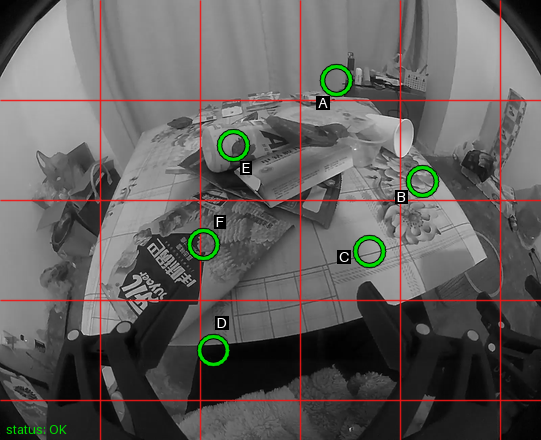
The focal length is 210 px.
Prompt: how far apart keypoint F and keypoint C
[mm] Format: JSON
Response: {"value_mm": 183}

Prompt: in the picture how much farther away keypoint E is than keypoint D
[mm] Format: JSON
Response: {"value_mm": 61}

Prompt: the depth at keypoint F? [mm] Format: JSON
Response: {"value_mm": 222}

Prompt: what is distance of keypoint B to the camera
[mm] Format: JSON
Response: {"value_mm": 265}

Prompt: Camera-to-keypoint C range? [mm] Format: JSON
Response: {"value_mm": 209}

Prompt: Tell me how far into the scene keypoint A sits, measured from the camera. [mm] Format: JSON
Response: {"value_mm": 925}

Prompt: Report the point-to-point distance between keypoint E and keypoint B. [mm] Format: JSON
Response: {"value_mm": 293}

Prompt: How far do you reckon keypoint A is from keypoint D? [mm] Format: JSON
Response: {"value_mm": 1291}

